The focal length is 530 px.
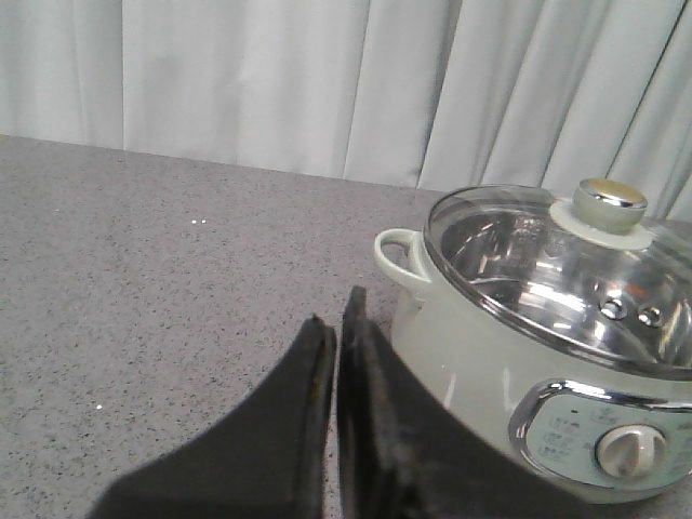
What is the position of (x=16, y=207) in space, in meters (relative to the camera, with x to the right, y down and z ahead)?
(-0.367, -0.032, 0.594)

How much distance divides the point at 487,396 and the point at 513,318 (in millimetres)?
58

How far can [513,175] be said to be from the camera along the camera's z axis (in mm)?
814

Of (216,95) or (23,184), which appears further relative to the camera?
(216,95)

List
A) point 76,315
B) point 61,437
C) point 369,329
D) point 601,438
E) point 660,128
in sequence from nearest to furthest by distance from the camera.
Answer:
point 369,329
point 601,438
point 61,437
point 76,315
point 660,128

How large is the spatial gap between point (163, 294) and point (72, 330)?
0.271 ft

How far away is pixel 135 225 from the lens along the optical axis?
1.959 feet

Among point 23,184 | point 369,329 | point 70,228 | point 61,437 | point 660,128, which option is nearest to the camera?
point 369,329

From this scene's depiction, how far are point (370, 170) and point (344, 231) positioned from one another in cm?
16.9

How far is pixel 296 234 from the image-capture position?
25.02 inches

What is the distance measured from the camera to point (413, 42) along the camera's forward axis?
69.9 centimetres

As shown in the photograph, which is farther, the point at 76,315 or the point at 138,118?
the point at 138,118

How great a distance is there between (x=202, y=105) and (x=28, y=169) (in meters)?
0.231

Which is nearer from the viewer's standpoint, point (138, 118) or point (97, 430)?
point (97, 430)

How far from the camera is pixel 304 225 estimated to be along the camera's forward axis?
2.154ft

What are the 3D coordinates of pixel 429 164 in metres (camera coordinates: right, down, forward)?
(0.123, -0.105, 0.789)

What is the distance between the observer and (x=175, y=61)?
699mm

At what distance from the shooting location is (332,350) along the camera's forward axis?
0.119 metres

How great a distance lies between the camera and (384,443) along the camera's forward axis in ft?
0.242

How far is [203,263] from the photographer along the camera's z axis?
55.3cm

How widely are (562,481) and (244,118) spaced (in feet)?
1.949

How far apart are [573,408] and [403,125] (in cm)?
52.4

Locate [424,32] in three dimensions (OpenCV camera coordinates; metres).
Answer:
(0.101, -0.264, 0.694)
